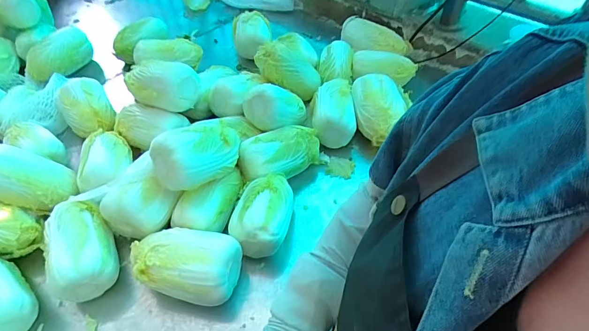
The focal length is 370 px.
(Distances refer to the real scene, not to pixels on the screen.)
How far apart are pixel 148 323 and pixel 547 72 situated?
1.964ft

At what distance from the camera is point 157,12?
143.0 centimetres

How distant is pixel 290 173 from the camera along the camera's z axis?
0.731 m

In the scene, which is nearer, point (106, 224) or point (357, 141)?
point (106, 224)

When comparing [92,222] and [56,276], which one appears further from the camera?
[92,222]

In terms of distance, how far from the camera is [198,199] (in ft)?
2.098

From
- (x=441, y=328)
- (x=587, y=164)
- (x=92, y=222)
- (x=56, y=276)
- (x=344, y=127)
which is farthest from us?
(x=344, y=127)

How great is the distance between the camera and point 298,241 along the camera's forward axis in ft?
2.180

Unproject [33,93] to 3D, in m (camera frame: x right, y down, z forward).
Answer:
(-0.580, -0.161, 0.820)

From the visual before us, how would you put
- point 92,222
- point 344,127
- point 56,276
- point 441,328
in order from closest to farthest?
1. point 441,328
2. point 56,276
3. point 92,222
4. point 344,127

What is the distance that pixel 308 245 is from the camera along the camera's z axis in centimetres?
65.7

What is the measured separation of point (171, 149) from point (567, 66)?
0.515 meters

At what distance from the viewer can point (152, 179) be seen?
1.984 ft

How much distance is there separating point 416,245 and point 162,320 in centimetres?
47.5

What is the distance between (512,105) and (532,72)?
0.072 ft

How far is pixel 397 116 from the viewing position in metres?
0.781

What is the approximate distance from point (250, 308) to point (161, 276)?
0.481 feet

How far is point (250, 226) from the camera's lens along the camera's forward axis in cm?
59.2

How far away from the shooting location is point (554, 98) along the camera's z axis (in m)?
0.201

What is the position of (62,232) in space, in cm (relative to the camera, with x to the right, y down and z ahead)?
(-35.5, 10.3, 56.4)

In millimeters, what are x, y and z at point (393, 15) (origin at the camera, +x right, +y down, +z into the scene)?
(266, -402, 991)

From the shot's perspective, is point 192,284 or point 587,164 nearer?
point 587,164

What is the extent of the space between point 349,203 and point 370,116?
1.289 feet
